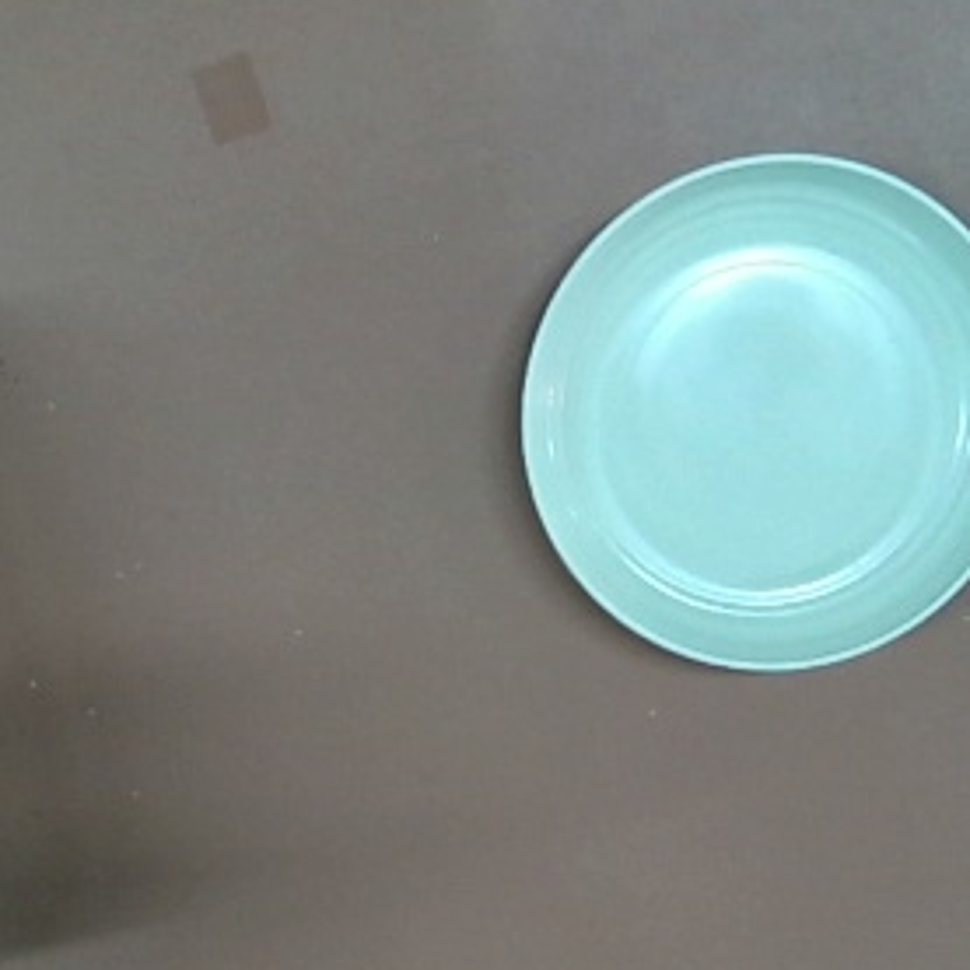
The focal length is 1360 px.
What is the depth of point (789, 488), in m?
0.548
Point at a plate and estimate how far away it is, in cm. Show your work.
Position in the image: (779, 372)
Edges: (779, 155), (779, 667)
Apparent size = 667 - 155 = 512 px
True size ≈ 20.0 cm
Distance from the camera = focal length * true size / apparent size = 1360 * 20.0 / 512 = 53.1 cm
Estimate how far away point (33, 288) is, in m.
0.545
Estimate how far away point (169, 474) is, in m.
0.558
